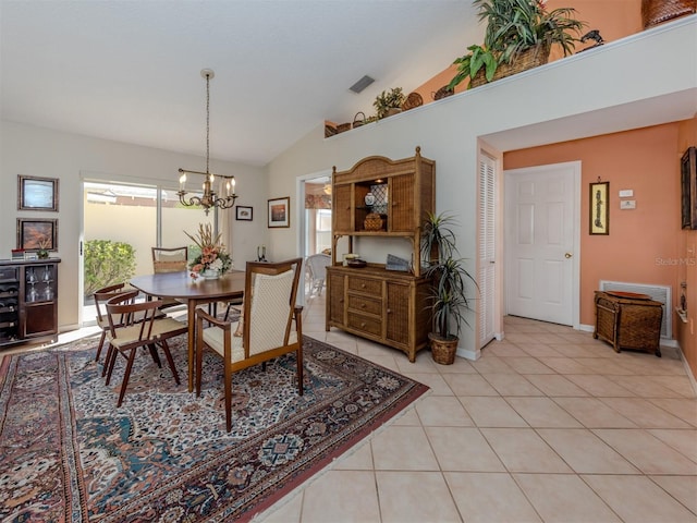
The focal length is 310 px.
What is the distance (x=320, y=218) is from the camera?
7137 mm

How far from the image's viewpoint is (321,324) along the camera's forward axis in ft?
13.7

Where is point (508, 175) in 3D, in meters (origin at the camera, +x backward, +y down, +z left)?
(-4.43, -1.23, -2.29)

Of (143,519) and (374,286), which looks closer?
(143,519)

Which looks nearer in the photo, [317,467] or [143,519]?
[143,519]

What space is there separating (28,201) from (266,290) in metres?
3.69

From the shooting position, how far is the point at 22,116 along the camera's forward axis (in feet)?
11.2

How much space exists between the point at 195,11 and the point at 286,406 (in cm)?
313

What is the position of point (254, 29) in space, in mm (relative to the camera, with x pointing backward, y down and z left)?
(-2729, -2045, 832)

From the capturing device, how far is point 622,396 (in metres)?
2.30

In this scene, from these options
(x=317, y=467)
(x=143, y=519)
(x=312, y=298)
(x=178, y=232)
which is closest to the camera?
(x=143, y=519)

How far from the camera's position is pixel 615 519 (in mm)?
1309

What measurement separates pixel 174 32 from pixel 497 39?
2734 mm

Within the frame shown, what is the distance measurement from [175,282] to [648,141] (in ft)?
16.7

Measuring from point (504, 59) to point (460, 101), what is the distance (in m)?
0.48

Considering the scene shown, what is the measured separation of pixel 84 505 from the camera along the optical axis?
1.36 m

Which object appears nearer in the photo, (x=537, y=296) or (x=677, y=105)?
(x=677, y=105)

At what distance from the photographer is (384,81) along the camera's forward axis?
3.86 metres

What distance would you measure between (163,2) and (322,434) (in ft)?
10.8

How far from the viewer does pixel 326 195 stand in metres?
7.13

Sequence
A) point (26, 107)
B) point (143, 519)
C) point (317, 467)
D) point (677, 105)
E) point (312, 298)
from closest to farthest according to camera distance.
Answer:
point (143, 519) → point (317, 467) → point (677, 105) → point (26, 107) → point (312, 298)

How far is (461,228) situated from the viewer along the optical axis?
10.0ft

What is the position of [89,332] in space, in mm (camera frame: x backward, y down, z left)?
(-3775, 872, 3162)
